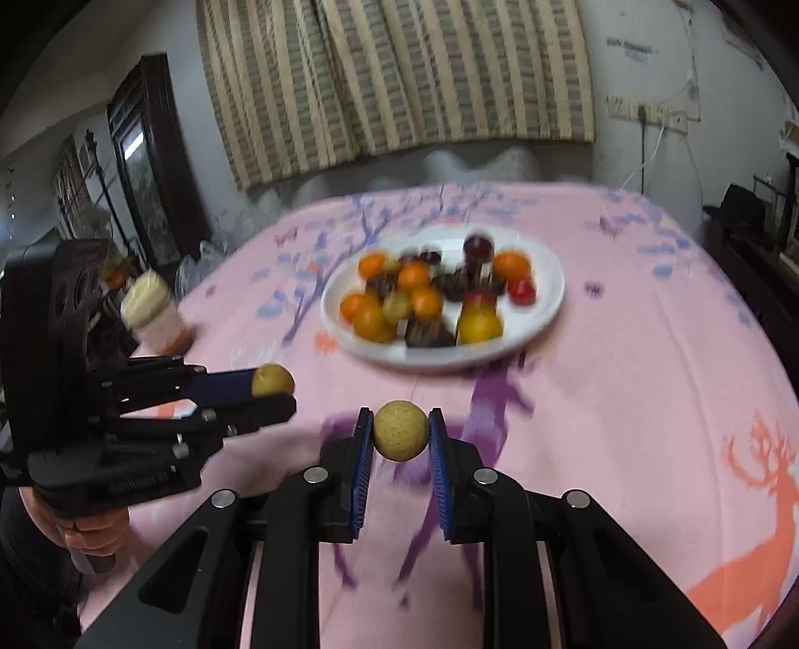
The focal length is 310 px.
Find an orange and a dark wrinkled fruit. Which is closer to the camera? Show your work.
Orange: pixel (414, 275), depth: about 30.3 cm
Dark wrinkled fruit: pixel (420, 334), depth: about 24.1 cm
Depths: 24.1 < 30.3
Closer: dark wrinkled fruit
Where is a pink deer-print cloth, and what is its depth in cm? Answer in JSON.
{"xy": [655, 400], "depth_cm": 17.3}
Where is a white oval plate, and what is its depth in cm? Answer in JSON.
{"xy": [550, 273], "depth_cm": 28.5}
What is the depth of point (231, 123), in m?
0.93
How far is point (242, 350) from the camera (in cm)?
34.0
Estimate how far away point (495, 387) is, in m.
0.23
